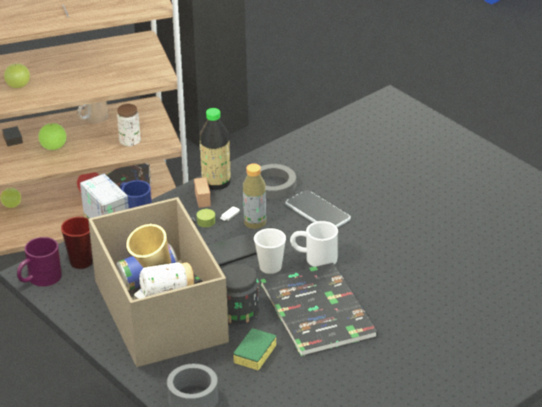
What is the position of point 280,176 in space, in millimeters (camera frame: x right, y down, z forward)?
(23, -64, 3631)

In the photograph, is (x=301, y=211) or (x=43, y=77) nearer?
(x=301, y=211)

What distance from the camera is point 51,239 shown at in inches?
130.61

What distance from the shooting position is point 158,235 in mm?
3140

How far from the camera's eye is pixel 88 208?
11.044ft

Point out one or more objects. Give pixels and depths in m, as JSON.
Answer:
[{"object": "bottle", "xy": [215, 152], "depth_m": 3.530}, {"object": "cap", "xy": [206, 218], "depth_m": 3.468}]

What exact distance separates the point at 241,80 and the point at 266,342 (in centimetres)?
190.1

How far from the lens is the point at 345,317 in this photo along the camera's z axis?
3190mm

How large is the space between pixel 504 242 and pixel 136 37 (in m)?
1.558

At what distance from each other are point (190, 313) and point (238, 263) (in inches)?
12.68

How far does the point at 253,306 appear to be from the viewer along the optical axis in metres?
3.185

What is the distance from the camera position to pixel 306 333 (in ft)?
10.336

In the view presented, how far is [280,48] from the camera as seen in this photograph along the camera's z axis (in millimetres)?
5406

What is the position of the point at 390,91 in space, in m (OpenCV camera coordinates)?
(0.310, -0.290, 3.935)

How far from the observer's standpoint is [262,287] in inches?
129.81

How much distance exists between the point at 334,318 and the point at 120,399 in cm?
97.5

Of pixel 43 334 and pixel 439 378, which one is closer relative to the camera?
pixel 439 378

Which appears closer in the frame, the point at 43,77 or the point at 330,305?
the point at 330,305
